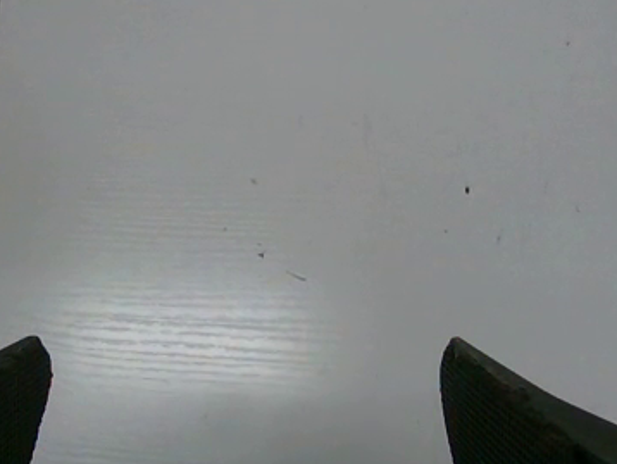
(1) Please tell me the depth of the spot at pixel (438, 118) as seen from the camera. Use a full sentence.
Solution: The range from the camera to the spot at pixel (438, 118) is 394mm.
(2) I'd like the distance from the camera to the spot at pixel (149, 28). Use a full sentence.
Solution: The photo places the spot at pixel (149, 28) at a depth of 385mm.
(3) depth of the spot at pixel (354, 435)
Use a full sentence.
Solution: The camera depth at the spot at pixel (354, 435) is 349mm.
(4) Quick one: depth of the spot at pixel (514, 426)? Use a full sentence.
Solution: The camera depth at the spot at pixel (514, 426) is 103mm.
